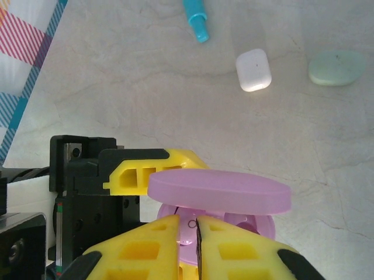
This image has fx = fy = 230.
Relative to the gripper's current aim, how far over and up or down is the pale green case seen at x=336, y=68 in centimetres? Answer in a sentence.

To point right at the pale green case seen at x=336, y=68, I need to shift 18.4 cm to the right and 2.9 cm up.

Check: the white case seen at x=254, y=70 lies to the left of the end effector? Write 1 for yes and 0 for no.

0

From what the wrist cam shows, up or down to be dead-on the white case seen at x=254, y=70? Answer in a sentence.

For pointing at the white case seen at x=254, y=70, the required shift in the wrist image is up.

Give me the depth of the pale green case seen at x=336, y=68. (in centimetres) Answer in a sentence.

The scene depth at the pale green case seen at x=336, y=68 is 27.8 cm.

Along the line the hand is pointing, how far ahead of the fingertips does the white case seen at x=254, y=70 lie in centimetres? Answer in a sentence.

The forward offset of the white case seen at x=254, y=70 from the gripper's fingertips along the gripper's pointing direction is 26.6 cm.

